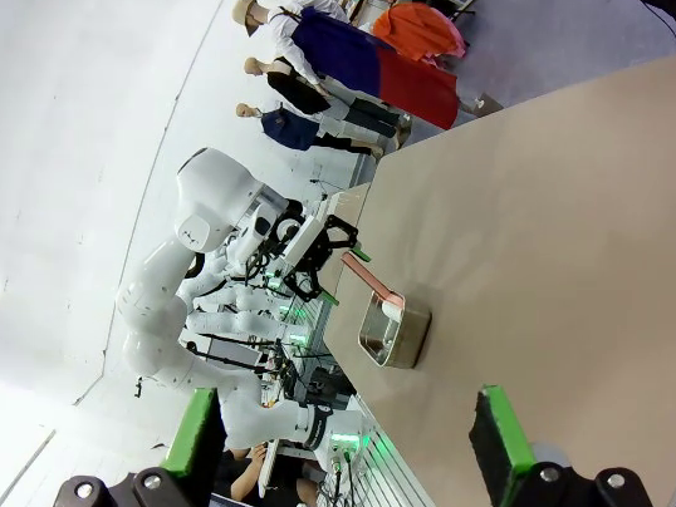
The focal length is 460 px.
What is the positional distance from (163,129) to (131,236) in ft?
3.873

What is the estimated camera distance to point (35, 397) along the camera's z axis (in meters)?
3.767

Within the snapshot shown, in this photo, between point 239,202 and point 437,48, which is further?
point 437,48

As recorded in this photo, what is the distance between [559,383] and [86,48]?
537.5 centimetres

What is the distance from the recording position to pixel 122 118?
4.347 meters

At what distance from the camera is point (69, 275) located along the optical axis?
4413 mm

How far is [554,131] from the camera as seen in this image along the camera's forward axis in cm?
55.5

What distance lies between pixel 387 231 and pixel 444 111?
6.098ft

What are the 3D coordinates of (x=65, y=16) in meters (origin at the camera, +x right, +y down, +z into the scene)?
(-3.098, -2.712, 4.008)

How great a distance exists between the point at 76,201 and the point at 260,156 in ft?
6.905

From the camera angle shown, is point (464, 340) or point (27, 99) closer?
point (464, 340)

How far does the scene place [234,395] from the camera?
3.571 ft

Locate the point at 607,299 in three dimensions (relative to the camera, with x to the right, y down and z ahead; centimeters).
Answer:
(26.4, 4.3, 39.0)

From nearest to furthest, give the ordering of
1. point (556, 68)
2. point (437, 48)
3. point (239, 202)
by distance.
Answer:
point (239, 202) < point (556, 68) < point (437, 48)

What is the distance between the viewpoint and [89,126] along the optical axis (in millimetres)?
4269

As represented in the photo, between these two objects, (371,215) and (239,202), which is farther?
(371,215)

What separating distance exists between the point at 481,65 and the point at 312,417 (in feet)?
9.663

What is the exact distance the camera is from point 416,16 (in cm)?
315.4

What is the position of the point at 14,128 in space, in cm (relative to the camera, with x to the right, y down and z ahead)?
(-362.9, -144.0, 405.0)

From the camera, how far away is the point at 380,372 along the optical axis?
874 mm

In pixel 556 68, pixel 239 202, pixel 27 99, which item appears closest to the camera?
pixel 239 202

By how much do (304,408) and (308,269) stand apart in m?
0.598

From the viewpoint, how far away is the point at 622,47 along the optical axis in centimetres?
163.2
